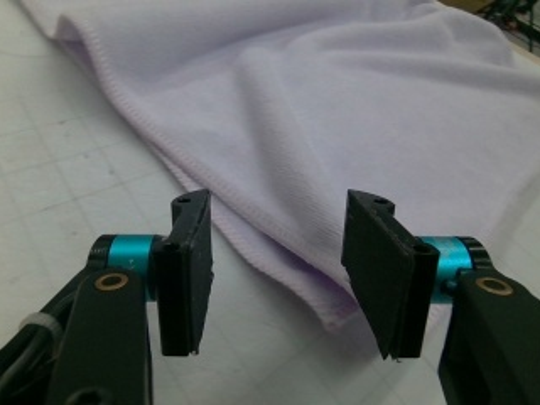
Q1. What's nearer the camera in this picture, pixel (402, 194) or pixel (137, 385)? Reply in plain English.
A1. Pixel (137, 385) is the nearer one.

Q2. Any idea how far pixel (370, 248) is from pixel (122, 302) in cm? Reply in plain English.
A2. That's roughly 6 centimetres.

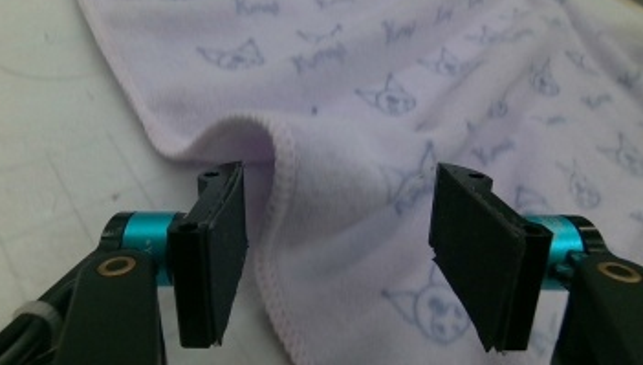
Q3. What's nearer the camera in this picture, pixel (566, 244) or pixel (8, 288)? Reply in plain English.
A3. Pixel (566, 244) is the nearer one.

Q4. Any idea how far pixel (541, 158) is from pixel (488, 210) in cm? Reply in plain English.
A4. That's roughly 13 centimetres.

